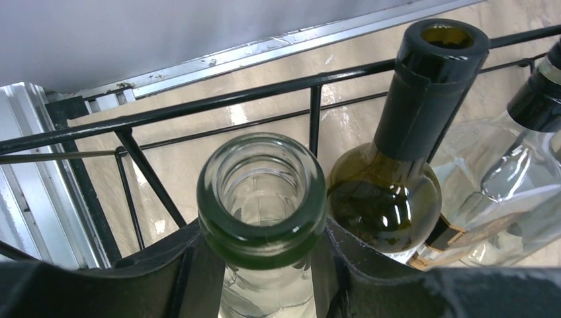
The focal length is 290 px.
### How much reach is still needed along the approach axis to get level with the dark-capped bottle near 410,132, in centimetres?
1.3 cm.

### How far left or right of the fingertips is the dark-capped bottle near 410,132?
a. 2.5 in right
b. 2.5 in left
a.

